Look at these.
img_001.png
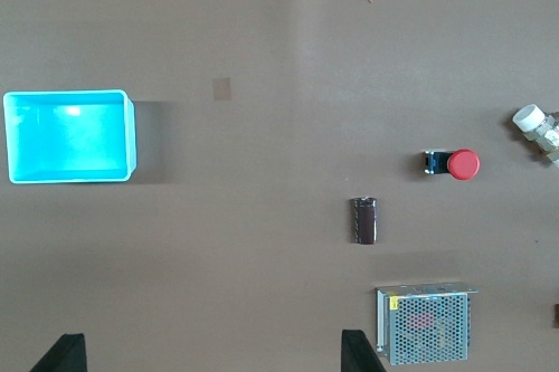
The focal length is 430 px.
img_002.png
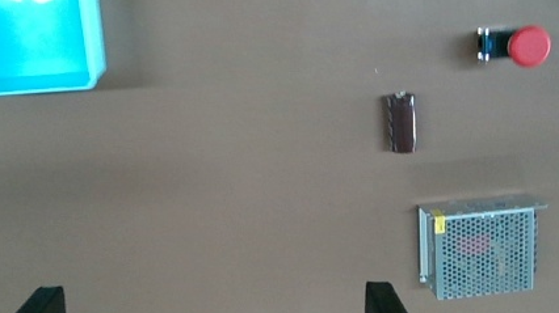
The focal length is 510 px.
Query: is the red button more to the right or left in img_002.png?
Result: right
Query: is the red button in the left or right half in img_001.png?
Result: right
